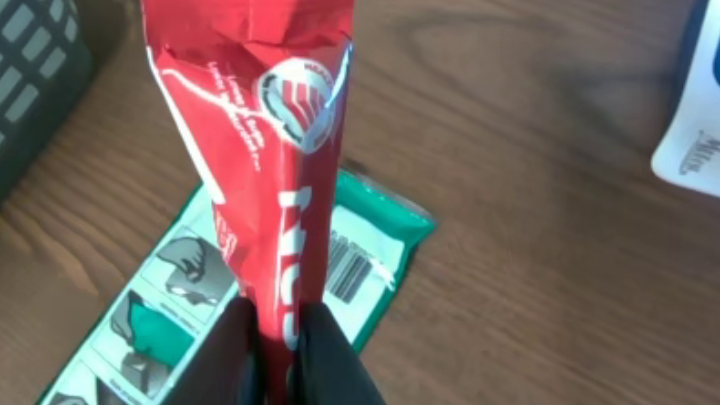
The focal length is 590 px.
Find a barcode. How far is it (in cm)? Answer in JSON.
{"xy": [349, 269], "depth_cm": 32.9}
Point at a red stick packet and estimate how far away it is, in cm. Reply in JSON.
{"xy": [246, 30], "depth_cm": 8.4}
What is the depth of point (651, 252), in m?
0.311
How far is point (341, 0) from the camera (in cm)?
8.5
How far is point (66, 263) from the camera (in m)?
0.385
